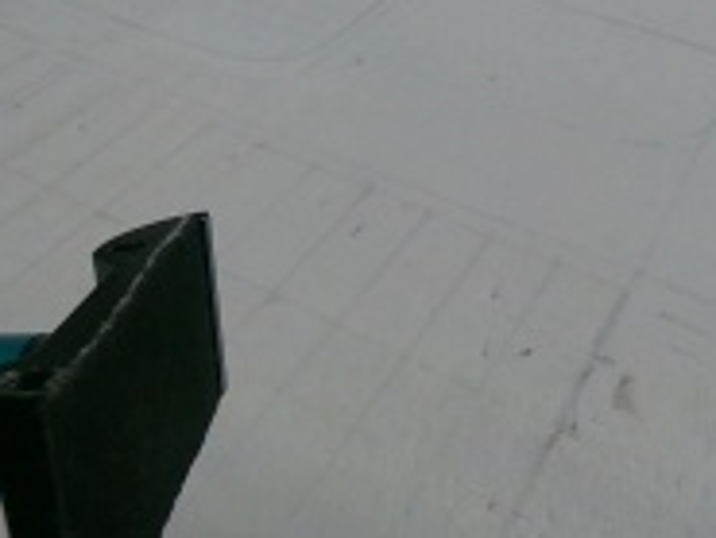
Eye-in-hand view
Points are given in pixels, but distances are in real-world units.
Q1. What is the direct line distance between the spot at pixel (25,17) and the spot at pixel (319,29)?
A1. The spot at pixel (25,17) and the spot at pixel (319,29) are 4.2 inches apart.

Q2. What's the distance from my viewpoint to the spot at pixel (477,450)?
A2. The spot at pixel (477,450) sits 7.3 inches from the camera.

Q3. how far between the spot at pixel (505,214) and the spot at pixel (238,330)
A3. The spot at pixel (238,330) lies at a distance from the spot at pixel (505,214) of about 3.2 inches.

Q4. Is the spot at pixel (238,330) nearer than 18 inches to the camera or not?
A4. yes

Q5. Estimate depth: the spot at pixel (505,214).
A5. From where the picture was taken, the spot at pixel (505,214) is about 9.3 inches away.

Q6. If you measured straight from the spot at pixel (265,210) to the spot at pixel (477,450) with a ruler, what would you get?
A6. The distance from the spot at pixel (265,210) to the spot at pixel (477,450) is 3.7 inches.

